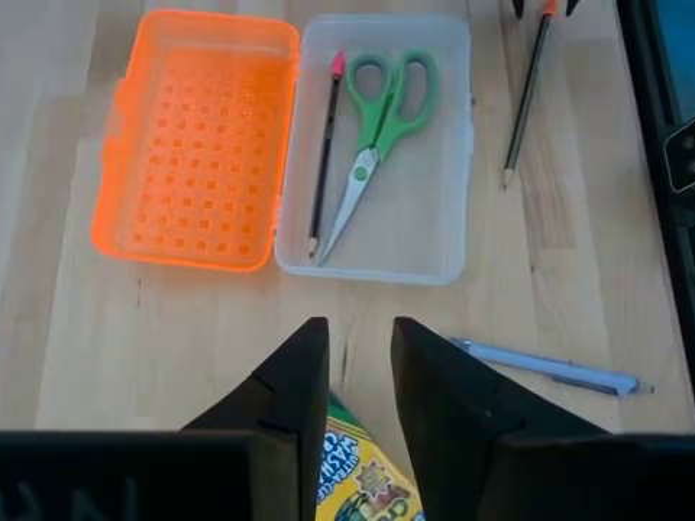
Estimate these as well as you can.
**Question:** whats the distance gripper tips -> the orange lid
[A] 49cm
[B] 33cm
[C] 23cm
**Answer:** B

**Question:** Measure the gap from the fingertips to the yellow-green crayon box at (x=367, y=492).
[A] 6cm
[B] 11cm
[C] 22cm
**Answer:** C

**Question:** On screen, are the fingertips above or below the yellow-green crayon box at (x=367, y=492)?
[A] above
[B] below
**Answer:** A

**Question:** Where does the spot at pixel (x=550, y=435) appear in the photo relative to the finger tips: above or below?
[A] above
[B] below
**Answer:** B

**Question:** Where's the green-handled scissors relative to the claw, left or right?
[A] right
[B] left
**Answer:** A

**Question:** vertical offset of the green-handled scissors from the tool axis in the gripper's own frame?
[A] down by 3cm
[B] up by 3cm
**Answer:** B

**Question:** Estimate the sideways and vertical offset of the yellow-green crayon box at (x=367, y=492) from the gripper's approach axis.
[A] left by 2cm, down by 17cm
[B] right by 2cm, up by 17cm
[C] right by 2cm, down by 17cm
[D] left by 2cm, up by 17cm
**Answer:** C

